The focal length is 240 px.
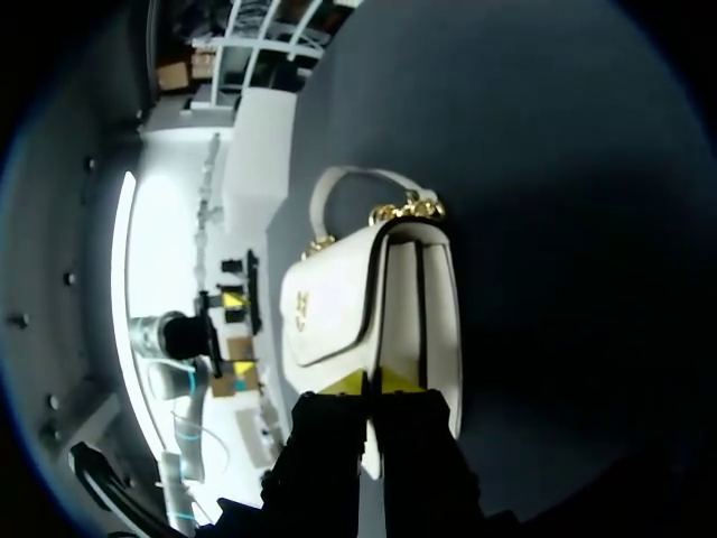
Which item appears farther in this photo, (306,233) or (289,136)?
(289,136)

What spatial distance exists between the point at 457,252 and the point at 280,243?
0.47 m

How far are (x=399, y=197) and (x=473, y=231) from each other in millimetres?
69

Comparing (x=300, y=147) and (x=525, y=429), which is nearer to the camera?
(x=525, y=429)

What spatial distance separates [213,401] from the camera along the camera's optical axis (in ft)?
7.15

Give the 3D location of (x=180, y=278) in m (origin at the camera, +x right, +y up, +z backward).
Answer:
(-2.124, -0.003, -2.048)

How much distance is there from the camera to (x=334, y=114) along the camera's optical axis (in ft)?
0.88

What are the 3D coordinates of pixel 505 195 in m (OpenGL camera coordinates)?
(0.066, 0.040, -0.097)

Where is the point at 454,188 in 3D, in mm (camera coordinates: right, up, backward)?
(48, 51, -124)

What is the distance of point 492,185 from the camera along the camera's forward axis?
0.10 m

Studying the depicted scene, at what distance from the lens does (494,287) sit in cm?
10.6

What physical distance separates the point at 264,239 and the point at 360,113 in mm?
625

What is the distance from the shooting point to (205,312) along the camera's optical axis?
0.32 meters

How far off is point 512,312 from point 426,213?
74 millimetres

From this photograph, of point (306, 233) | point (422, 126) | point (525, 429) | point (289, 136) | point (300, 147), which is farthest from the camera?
point (289, 136)

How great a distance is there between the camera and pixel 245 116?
15.46 inches

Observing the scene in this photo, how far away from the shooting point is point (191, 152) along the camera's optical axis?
2.13 meters

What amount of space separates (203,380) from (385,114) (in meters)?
0.66

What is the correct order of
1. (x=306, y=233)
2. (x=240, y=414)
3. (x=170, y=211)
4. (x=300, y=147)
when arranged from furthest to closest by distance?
1. (x=240, y=414)
2. (x=170, y=211)
3. (x=300, y=147)
4. (x=306, y=233)

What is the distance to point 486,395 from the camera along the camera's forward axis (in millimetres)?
106

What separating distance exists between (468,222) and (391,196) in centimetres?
7.4

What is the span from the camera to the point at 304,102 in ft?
1.32

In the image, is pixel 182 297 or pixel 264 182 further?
pixel 182 297
